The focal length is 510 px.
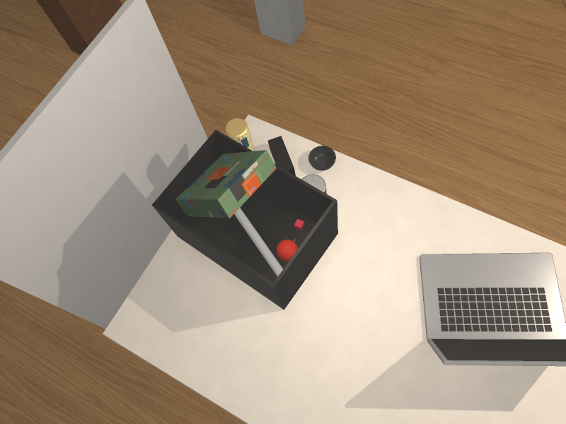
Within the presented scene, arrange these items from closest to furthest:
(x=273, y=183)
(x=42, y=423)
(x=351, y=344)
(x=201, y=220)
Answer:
(x=351, y=344) < (x=273, y=183) < (x=201, y=220) < (x=42, y=423)

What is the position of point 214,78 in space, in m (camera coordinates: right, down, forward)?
(-0.377, -0.732, 2.795)

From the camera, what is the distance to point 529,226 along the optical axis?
2268 mm

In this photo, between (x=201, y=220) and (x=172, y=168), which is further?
(x=172, y=168)

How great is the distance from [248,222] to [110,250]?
0.57m

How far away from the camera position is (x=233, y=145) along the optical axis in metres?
1.34

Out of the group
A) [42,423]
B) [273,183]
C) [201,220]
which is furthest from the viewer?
[42,423]

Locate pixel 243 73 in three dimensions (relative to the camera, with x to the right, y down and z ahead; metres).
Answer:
(-0.218, -0.757, 2.788)

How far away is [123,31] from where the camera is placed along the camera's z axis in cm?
135.1

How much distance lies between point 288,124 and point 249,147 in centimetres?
113.6

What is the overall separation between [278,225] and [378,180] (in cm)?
31.7

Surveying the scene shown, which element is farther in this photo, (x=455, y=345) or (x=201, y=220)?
(x=201, y=220)

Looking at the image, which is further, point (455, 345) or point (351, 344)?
point (351, 344)

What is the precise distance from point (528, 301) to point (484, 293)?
106 millimetres

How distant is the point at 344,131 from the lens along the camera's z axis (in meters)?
2.57

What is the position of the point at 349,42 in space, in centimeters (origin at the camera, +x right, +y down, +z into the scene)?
(36.5, -92.9, 279.5)

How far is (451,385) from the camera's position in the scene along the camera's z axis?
1.24m

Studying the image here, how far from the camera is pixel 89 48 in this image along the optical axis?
1.29 meters

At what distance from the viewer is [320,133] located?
257.8 cm

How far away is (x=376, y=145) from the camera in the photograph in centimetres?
251.8

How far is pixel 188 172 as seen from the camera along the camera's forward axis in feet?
4.36

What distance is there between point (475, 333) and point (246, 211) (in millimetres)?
690

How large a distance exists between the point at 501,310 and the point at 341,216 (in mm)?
477
